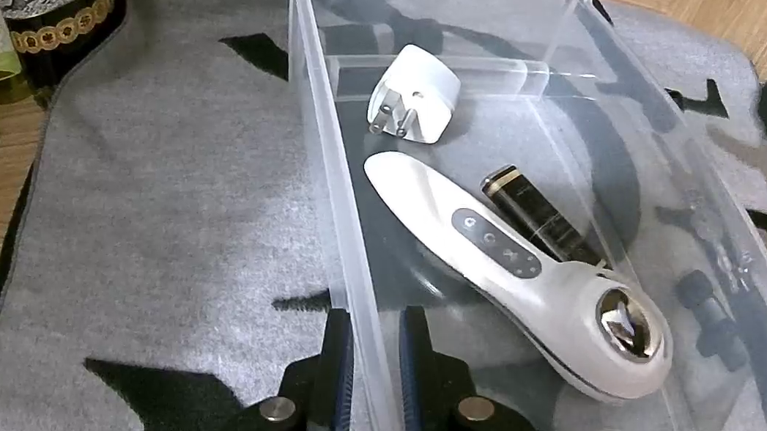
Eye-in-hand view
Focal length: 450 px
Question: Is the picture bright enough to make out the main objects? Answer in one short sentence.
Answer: Yes, the main objects are lit well enough to see clearly.

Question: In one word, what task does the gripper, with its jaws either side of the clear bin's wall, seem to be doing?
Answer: Grasping

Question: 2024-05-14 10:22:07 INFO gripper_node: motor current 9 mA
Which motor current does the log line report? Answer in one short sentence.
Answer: The log line reports a motor current of 9 mA.

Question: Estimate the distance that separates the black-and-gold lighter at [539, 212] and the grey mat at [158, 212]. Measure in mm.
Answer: 170 millimetres

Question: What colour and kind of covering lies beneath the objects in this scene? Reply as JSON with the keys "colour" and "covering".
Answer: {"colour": "grey", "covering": "fabric with black patches"}

